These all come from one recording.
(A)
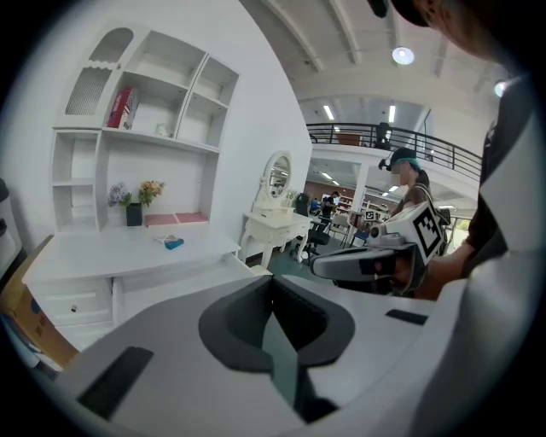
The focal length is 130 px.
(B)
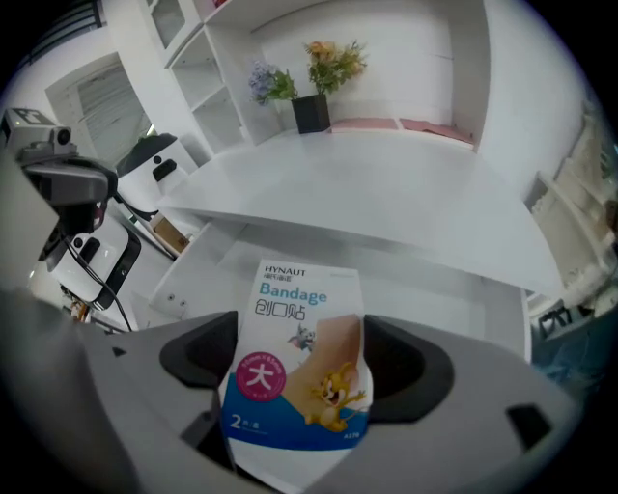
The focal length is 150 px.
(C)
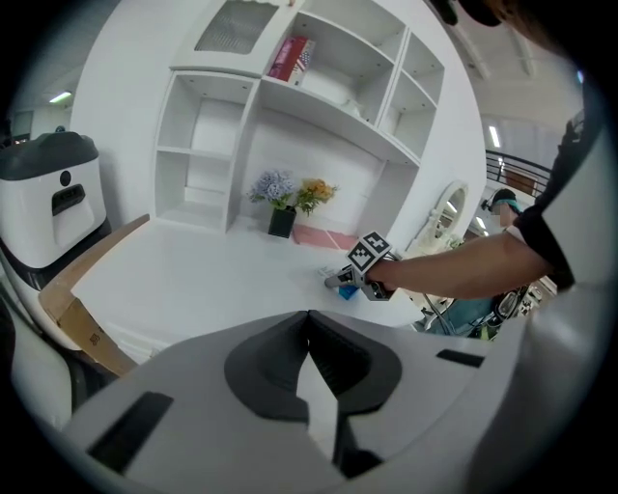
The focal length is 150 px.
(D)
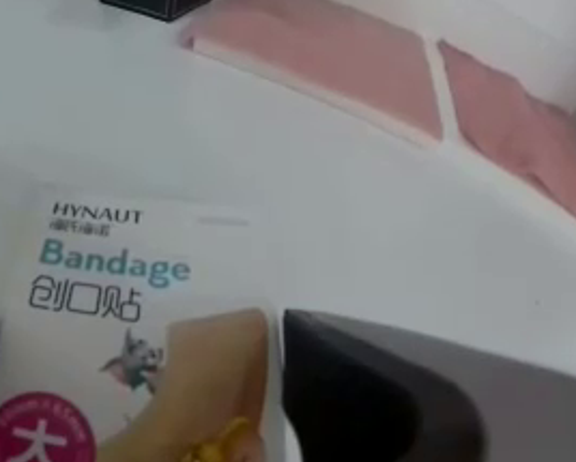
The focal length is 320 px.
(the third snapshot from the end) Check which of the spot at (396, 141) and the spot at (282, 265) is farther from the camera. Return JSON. {"estimate": "spot at (396, 141)"}
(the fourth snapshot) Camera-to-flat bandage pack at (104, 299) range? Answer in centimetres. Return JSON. {"estimate_cm": 10}
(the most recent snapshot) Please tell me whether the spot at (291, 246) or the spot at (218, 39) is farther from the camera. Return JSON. {"estimate": "spot at (218, 39)"}
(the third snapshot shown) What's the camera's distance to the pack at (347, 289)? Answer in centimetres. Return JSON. {"estimate_cm": 40}
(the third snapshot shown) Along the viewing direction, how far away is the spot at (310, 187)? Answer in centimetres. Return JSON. {"estimate_cm": 53}
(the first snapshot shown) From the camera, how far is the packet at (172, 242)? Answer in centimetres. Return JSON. {"estimate_cm": 51}
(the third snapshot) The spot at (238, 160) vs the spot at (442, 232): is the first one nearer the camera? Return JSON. {"estimate": true}
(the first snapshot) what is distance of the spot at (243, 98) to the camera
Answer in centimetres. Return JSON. {"estimate_cm": 98}
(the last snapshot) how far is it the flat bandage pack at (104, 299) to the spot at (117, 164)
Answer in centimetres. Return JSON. {"estimate_cm": 8}
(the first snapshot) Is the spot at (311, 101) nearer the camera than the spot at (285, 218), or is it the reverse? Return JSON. {"estimate": "spot at (285, 218)"}
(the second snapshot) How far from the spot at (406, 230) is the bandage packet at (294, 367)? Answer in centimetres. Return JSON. {"estimate_cm": 14}
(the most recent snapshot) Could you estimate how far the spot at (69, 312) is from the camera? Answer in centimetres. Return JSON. {"estimate_cm": 9}
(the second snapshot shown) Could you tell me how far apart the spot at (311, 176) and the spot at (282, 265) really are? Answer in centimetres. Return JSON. {"estimate_cm": 16}
